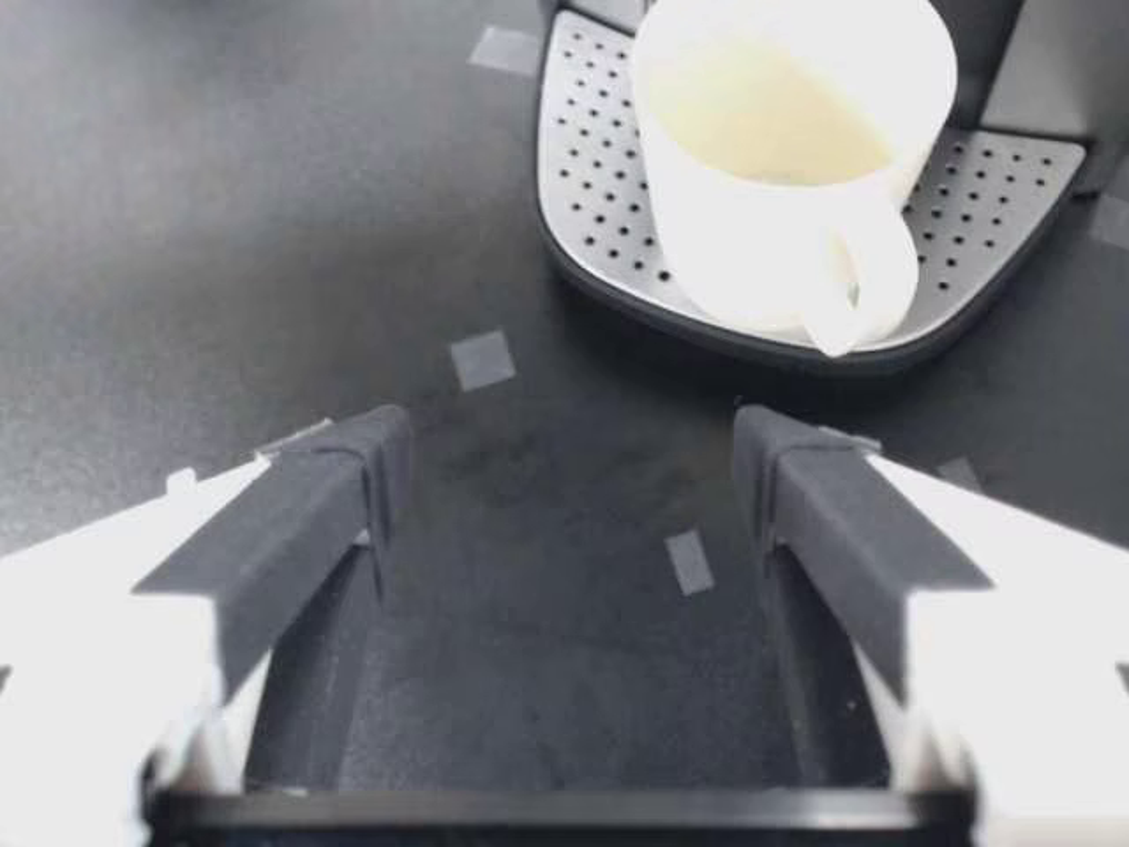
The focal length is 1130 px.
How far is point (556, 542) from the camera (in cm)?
36.0
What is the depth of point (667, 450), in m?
0.370
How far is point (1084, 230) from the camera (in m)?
0.389
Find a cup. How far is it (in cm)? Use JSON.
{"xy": [794, 115], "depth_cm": 34.4}
